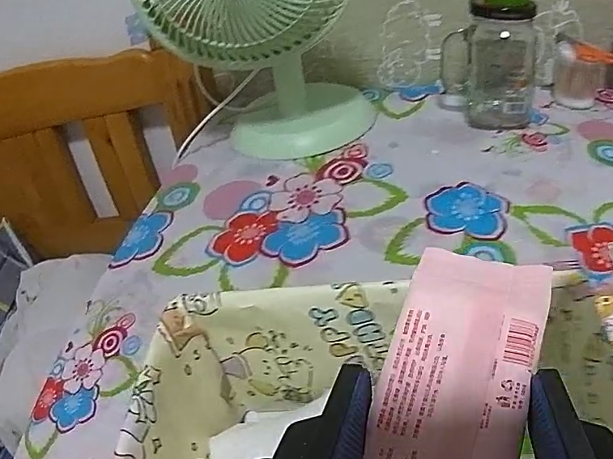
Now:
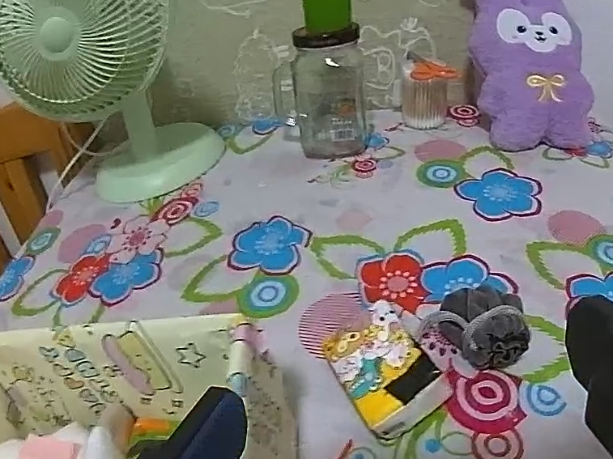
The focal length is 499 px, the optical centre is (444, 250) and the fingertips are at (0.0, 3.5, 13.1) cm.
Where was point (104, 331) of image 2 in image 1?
[411, 287]
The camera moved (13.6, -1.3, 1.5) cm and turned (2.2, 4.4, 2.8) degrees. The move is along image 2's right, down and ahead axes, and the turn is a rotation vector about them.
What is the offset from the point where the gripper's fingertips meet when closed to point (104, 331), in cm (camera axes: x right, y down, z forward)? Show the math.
Same point in image 1: (411, 287)
Lens distortion: too large to triangulate
Depth ≈ 19.8 cm
Right of the camera ≈ -16.5 cm
Down from the camera ≈ 3.9 cm
From the fingertips = (right, down, depth) - fingertips = (-16.5, 3.9, 19.8) - (0.0, 3.5, 13.1) = (-16.5, 0.4, 6.7) cm
Would closing now pinch that exact spot? no
